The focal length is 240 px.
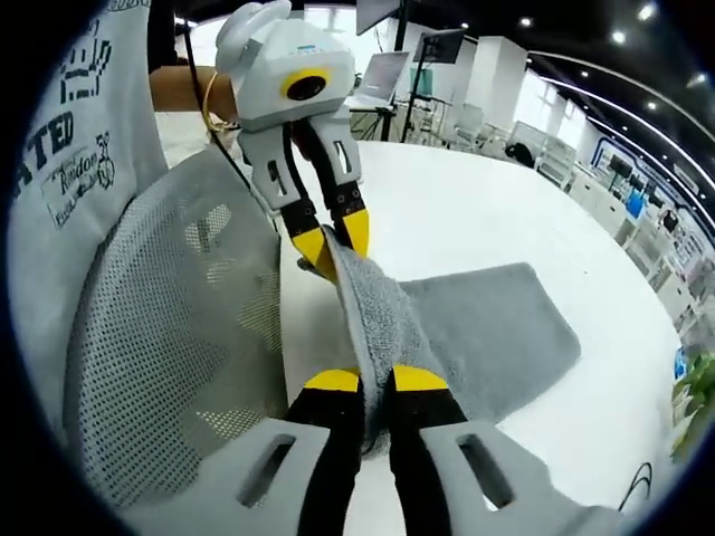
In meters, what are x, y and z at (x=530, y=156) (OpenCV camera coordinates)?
(1.800, -1.160, 2.028)

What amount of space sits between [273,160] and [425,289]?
215 mm

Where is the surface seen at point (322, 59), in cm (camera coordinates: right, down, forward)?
(-2.5, -10.5, 8.9)

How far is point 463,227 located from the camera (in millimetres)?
406

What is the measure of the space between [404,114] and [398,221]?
2128mm

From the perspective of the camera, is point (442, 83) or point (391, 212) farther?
point (442, 83)

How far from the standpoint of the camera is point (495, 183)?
2.078ft

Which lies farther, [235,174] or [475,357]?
[235,174]

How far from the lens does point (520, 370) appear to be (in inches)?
7.63

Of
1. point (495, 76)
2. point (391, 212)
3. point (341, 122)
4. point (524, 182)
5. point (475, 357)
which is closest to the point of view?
point (341, 122)

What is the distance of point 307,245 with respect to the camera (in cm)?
15.9

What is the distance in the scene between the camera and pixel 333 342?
221mm

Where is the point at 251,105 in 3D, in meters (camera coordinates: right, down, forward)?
(-0.066, -0.087, 0.100)

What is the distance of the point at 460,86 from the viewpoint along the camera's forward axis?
12.235 feet

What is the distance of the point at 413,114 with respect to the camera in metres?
2.08

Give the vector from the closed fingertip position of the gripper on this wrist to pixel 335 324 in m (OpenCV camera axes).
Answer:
(-0.046, 0.011, 0.109)

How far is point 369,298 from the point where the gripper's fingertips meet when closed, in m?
0.04

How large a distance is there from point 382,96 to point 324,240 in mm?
841

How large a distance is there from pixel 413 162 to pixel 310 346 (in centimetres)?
58.8

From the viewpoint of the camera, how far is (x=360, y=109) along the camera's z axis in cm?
71.3

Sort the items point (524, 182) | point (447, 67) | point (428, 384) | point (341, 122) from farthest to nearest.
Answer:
point (447, 67), point (524, 182), point (341, 122), point (428, 384)

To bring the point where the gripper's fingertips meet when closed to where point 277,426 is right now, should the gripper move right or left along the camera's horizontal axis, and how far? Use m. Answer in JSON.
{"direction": "left", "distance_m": 0.039}

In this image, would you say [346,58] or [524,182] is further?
[524,182]

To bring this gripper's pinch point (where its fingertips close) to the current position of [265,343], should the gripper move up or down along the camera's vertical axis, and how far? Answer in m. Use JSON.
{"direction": "down", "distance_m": 0.026}

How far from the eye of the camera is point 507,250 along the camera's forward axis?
0.38m

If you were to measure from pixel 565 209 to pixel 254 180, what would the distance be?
38.29 inches

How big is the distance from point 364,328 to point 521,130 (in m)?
3.30
